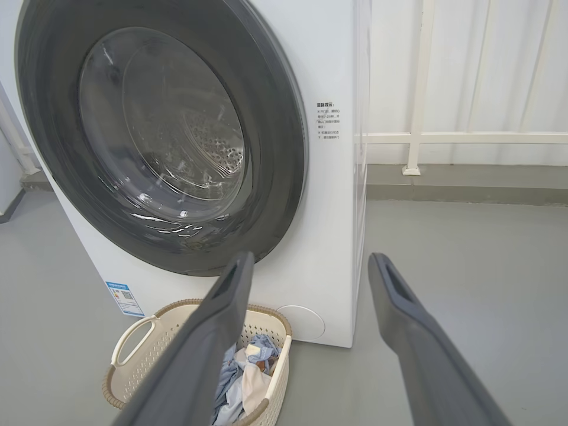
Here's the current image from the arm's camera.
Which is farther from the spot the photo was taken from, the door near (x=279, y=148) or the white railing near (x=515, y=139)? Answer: The white railing.
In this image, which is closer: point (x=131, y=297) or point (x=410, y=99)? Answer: Point (x=131, y=297).
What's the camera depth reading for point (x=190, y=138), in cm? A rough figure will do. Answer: About 49 centimetres.
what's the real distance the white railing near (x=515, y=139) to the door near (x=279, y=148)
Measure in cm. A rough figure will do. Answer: About 109 centimetres.
